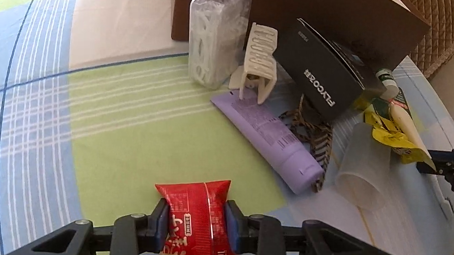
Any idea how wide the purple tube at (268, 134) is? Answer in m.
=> 0.032
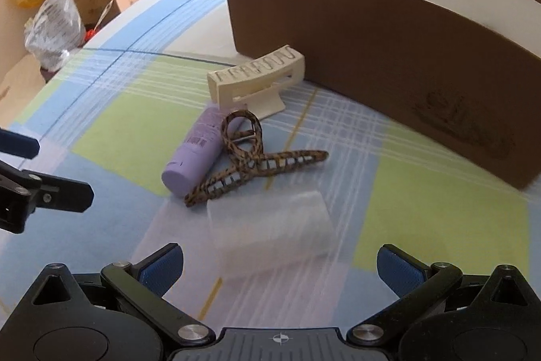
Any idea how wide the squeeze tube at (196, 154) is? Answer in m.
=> 0.030
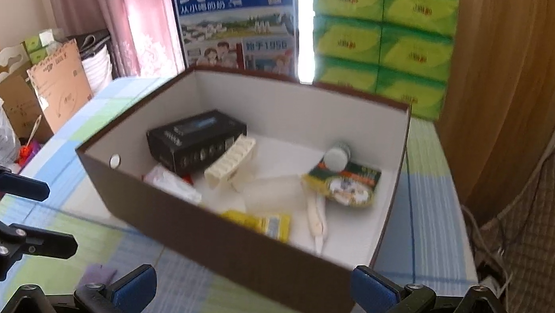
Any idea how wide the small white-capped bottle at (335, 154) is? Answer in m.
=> 0.033
